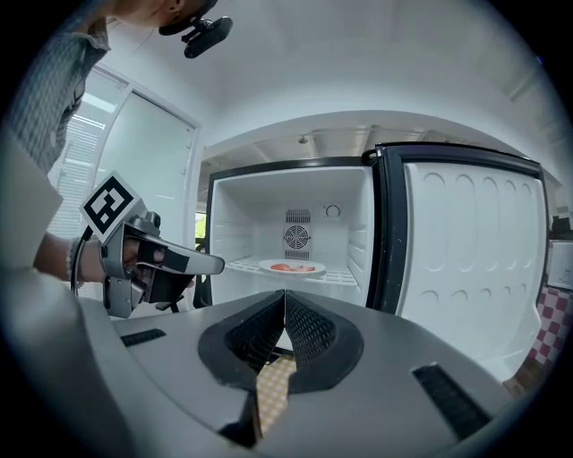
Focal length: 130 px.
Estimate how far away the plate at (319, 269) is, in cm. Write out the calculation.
Real span ≈ 17.1 cm
Edge pixels: (259, 264), (325, 270)
Span in the image = √((325 − 259)² + (270 − 264)²) = 66 px
Depth = focal length × real span ÷ span in the image = 130 × 17.1 ÷ 66 = 33.7 cm
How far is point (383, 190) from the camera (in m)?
0.18
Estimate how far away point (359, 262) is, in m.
0.27
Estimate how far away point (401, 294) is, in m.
0.15
